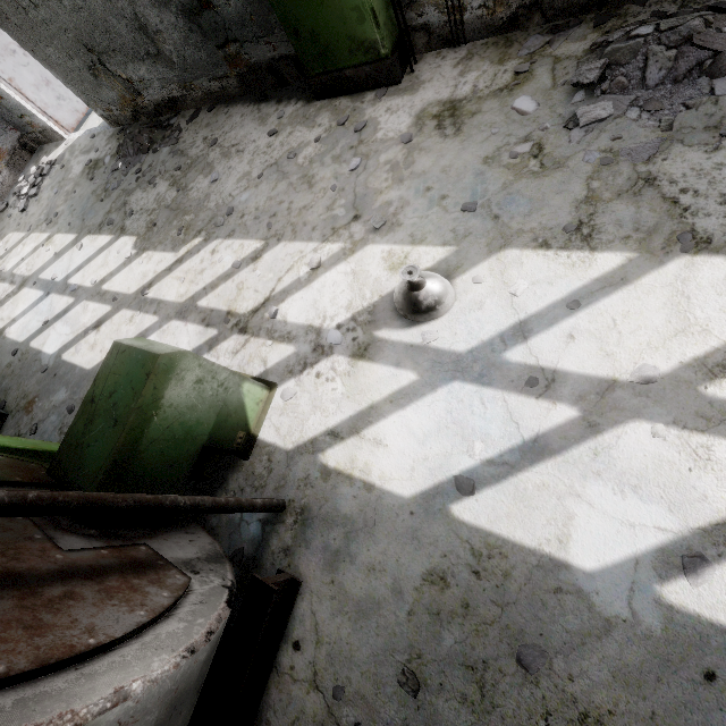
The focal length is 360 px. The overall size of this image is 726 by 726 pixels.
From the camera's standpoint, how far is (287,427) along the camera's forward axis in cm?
373

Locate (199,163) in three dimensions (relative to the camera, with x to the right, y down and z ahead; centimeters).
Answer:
(-289, -351, 640)

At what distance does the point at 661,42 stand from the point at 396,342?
353 cm

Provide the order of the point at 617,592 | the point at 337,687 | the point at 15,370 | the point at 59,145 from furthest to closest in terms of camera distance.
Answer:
the point at 59,145
the point at 15,370
the point at 337,687
the point at 617,592

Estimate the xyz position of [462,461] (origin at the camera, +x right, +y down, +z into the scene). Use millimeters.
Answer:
(799, 790, 2922)

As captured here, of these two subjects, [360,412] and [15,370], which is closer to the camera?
[360,412]

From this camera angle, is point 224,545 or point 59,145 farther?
point 59,145

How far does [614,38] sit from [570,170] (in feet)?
4.65

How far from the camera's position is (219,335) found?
4637 millimetres

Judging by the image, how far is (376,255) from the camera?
402 centimetres

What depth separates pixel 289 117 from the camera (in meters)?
5.70

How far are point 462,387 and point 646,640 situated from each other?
1.92 metres

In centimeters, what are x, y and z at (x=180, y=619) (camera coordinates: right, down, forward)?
(-103, 145, 205)

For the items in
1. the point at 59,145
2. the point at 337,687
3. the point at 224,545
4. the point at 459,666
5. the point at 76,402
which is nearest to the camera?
the point at 459,666

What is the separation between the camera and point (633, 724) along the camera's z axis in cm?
206

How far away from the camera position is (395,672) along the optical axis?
2.62 meters

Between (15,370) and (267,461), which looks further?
(15,370)

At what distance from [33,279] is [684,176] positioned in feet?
34.9

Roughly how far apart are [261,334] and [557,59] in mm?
4440

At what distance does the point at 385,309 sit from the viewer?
3.73m

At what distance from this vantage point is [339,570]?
119 inches

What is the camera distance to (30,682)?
1380 mm

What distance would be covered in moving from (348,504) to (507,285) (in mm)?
2410
